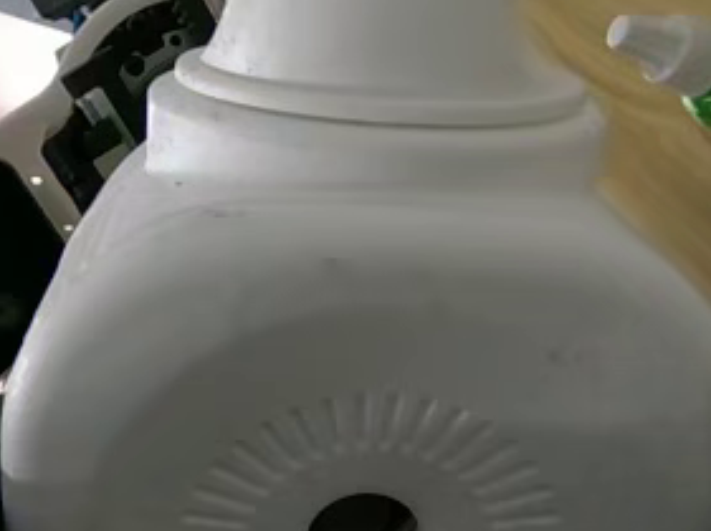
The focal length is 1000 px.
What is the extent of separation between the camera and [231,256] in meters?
0.07

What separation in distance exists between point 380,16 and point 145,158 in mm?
24

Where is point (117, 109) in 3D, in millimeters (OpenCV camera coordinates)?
(-56, -36, 227)

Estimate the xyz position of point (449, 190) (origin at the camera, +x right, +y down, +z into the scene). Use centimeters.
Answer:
(0.6, -0.5, 7.1)

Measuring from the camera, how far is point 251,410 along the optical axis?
70 millimetres

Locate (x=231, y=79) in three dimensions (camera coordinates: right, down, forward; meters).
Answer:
(-0.009, -0.014, 0.073)

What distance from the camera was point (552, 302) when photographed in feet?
0.23

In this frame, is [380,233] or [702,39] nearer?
[380,233]

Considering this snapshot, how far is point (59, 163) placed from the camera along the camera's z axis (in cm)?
22.0

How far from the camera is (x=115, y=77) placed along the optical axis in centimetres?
22.8

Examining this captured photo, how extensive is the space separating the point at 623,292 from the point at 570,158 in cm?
1.1

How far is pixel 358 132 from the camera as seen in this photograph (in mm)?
69

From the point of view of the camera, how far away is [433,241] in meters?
0.07

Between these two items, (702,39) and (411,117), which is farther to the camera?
(702,39)

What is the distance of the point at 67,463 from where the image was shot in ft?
0.23

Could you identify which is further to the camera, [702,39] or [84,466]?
[702,39]

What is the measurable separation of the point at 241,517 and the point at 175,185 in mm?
25

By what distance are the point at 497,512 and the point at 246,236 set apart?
28 millimetres

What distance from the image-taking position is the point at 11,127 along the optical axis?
0.21 m

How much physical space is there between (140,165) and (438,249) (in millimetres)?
29
